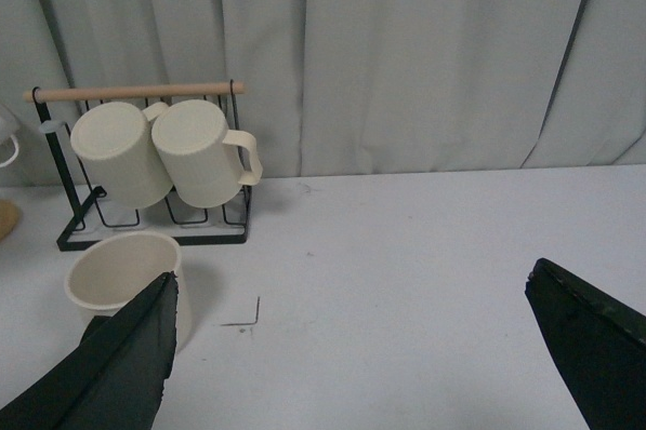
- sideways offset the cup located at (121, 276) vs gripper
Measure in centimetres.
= 17.7 left
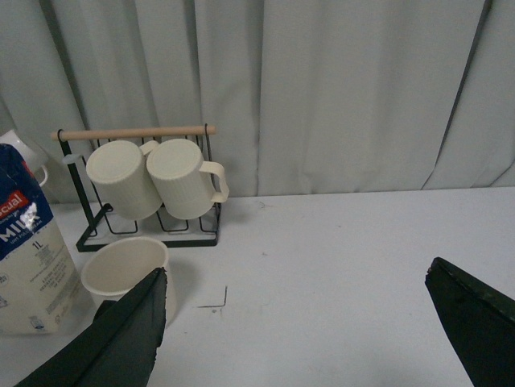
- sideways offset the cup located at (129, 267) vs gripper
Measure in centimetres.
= 17.2 left
